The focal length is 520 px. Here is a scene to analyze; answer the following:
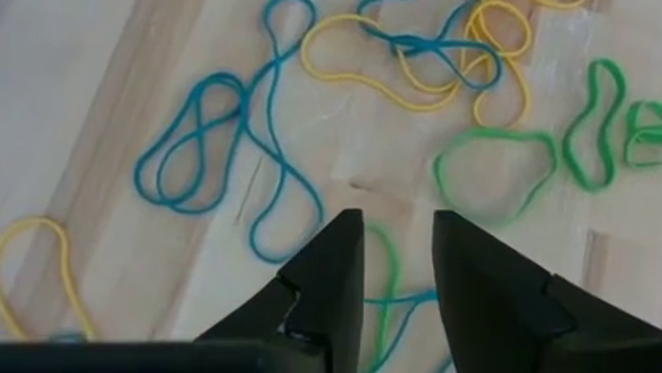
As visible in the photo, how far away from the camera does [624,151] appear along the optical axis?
26.3 centimetres

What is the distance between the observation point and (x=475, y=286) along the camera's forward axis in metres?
0.083

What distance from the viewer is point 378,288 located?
0.240 metres

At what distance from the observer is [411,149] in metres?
0.257

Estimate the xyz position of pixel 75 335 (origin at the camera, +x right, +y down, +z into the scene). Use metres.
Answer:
(-0.107, 0.063, 0.228)

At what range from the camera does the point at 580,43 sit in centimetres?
27.7

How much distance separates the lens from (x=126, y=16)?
0.871ft

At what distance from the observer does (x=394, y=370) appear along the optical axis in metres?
0.232

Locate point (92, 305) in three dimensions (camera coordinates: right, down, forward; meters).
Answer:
(-0.102, 0.051, 0.232)

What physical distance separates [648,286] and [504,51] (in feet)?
0.458

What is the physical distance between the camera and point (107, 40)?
262 millimetres

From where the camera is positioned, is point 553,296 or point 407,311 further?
point 407,311

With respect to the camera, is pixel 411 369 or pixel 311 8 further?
pixel 311 8

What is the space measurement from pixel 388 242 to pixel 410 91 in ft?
0.259

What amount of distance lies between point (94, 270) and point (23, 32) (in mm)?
126

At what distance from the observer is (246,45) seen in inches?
10.45

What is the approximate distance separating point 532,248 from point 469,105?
0.257ft

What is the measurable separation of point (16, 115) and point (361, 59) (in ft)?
0.552

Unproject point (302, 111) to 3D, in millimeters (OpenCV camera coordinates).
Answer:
(-14, -38, 258)

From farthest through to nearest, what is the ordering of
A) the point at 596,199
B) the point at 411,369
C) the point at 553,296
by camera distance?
the point at 596,199 > the point at 411,369 > the point at 553,296

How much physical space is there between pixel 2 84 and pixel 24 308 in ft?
0.351

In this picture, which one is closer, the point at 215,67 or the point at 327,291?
the point at 327,291

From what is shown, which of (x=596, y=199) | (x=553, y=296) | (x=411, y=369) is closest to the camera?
(x=553, y=296)
